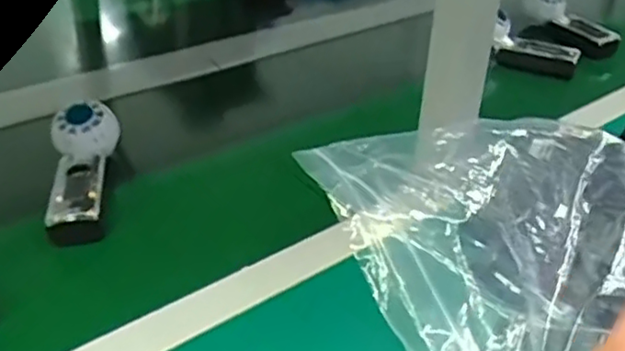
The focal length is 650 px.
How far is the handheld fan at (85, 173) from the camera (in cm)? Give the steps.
Endpoints: (88, 100), (78, 244)
Actual size ≈ 13.4 cm
Apparent size = sqrt((88 - 78)^2 + (244 - 100)^2) = 144 px
Distance from the camera = focal length * actual size / apparent size = 650 * 13.4 / 144 = 60.5 cm
